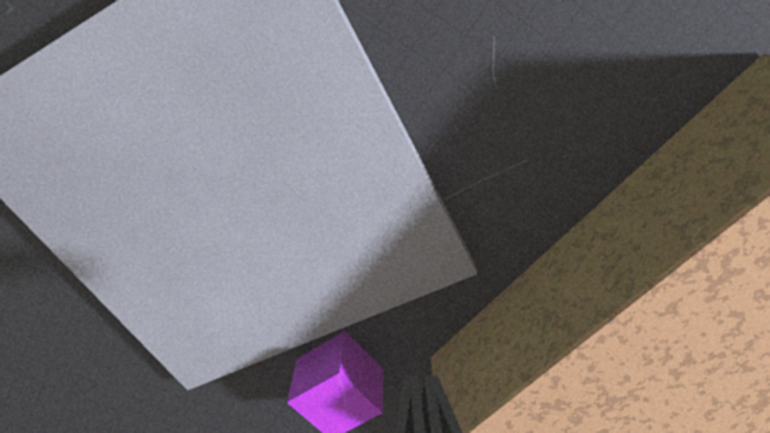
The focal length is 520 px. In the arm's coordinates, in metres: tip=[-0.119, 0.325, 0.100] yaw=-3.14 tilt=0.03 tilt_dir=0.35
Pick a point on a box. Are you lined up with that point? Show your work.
Box: at (640, 298)
Spot straight below the gripper: (411, 251)
Error right in the picture ~ 0.050 m
Error up in the picture ~ 0.009 m (measured parallel to the ground, though from here the point appears below the landing spot)
Picture right, in the arm's axes = (cos(yaw), sin(yaw)) = (cos(-3.14), sin(-3.14)) = (-1.000, -0.002)
Picture up, in the arm's axes = (-sin(yaw), cos(yaw)) = (0.002, -1.000)
Move = error right * picture right + error up * picture up = 0.050 * (-1.000, -0.002) + 0.009 * (0.002, -1.000) = (-0.050, -0.009) m
New position = tip + move = (-0.119, 0.325) + (-0.050, -0.009) = (-0.169, 0.316) m
Distance to move = sqrt((-0.050)**2 + (-0.009)**2) = 0.051 m
Lined up (within 0.02 m)? 0.051 >= 0.02, so no
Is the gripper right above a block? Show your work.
Block: at (337, 385)
Spot straight below the gripper: (411, 251)
Error right in the picture ~ -0.021 m
Error up in the picture ~ -0.040 m
Picture right, in the arm's axes = (cos(yaw), sin(yaw)) = (cos(-3.14), sin(-3.14)) = (-1.000, -0.002)
Picture up, in the arm's axes = (-sin(yaw), cos(yaw)) = (0.002, -1.000)
Move = error right * picture right + error up * picture up = -0.021 * (-1.000, -0.002) + (-0.040) * (0.002, -1.000) = (0.021, 0.040) m
New position = tip + move = (-0.119, 0.325) + (0.021, 0.040) = (-0.098, 0.365) m
Distance to move = sqrt(0.021**2 + 0.040**2) = 0.045 m
Lined up (within 0.02 m)? 0.045 >= 0.02, so no
